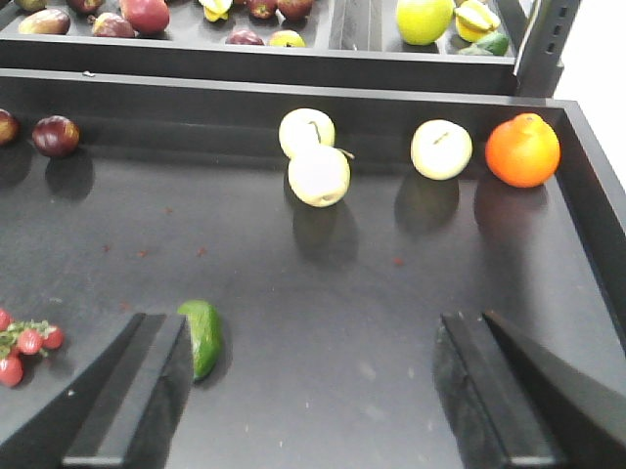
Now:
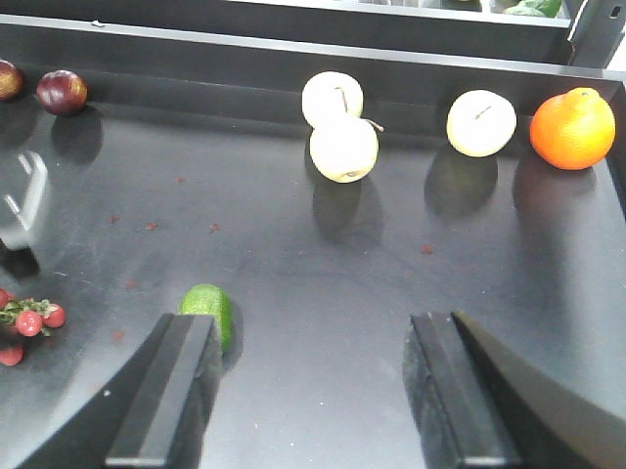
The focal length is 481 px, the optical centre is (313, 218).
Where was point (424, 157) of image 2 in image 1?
[392, 182]
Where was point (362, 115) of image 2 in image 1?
[334, 145]
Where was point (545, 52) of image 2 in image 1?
[494, 85]
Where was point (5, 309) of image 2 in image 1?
[7, 330]
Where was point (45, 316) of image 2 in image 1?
[44, 336]
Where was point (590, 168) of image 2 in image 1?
[541, 185]
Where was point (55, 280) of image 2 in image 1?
[52, 306]
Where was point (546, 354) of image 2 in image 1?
hidden
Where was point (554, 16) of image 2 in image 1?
[502, 55]
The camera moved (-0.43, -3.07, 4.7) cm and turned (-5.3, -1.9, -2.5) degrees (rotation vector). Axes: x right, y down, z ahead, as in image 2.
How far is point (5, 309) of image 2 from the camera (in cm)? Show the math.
Same point in image 1: (7, 330)
Lens distortion: small
With the camera's turn undone = (7, 330) rotated by (5.3, 1.9, 2.5) degrees = (30, 270)
Disparity in y = 270 − 309 = -39 px
Pixels from centre = 270 − 218 = 52 px
Depth = (focal length × move down − pixels from centre × move ahead) ÷ disparity = (481 × (-3.07) − 52 × 4.7) ÷ (-39) = (-1476.67 − 244.4) ÷ (-39) = -1721.07 ÷ (-39) = 44.1 cm
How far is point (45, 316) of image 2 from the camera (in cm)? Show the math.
Same point in image 1: (44, 336)
Lens distortion: small
With the camera's turn undone = (44, 336) rotated by (5.3, 1.9, 2.5) degrees = (65, 277)
Disparity in y = 277 − 316 = -39 px
Pixels from centre = 277 − 218 = 59 px
Depth = (focal length × move down − pixels from centre × move ahead) ÷ disparity = (481 × (-3.07) − 59 × 4.7) ÷ (-39) = (-1476.67 − 277.3) ÷ (-39) = -1753.97 ÷ (-39) = 45.0 cm
